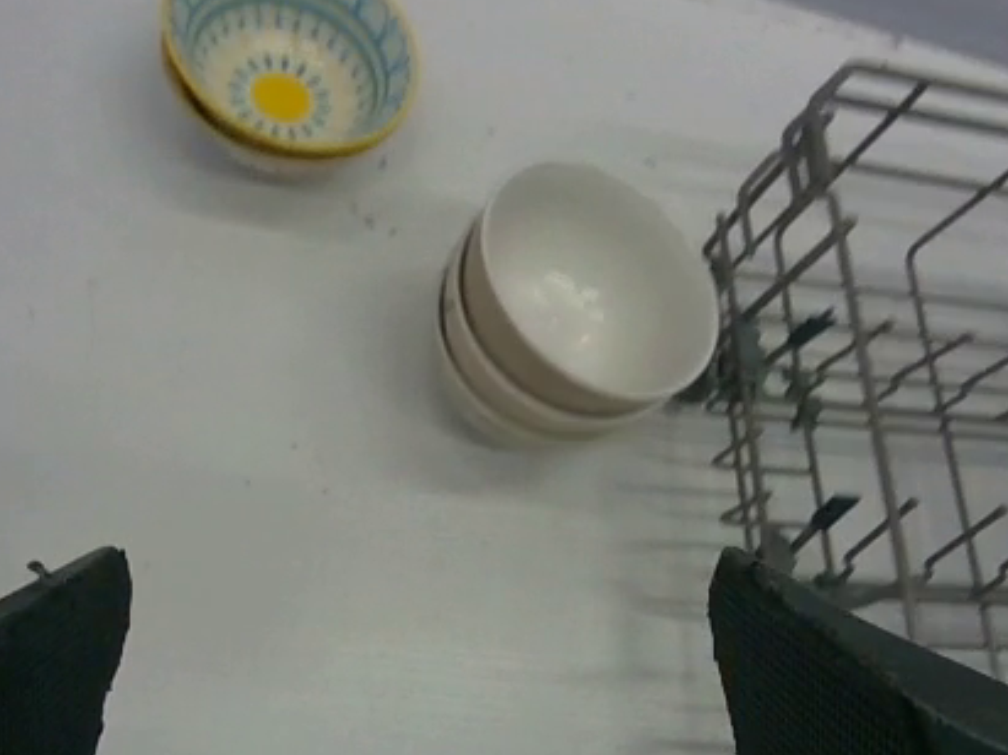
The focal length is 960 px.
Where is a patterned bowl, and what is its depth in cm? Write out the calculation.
Location: (288, 60)
Opposite edges: (163, 47), (415, 47)
Apparent span = 415 - 163 = 252 px
Real span ≈ 12.2 cm
Depth = focal length · real span / apparent span = 960 · 12.2 / 252 = 46.5 cm
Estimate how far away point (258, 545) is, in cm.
43.3
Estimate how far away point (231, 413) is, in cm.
45.0
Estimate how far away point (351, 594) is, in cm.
43.7
